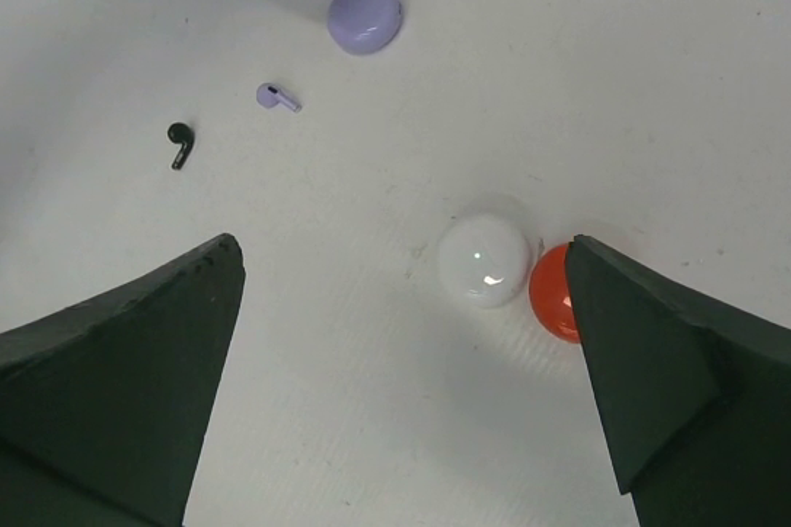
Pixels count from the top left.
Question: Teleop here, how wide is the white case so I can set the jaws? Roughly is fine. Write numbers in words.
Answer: two inches

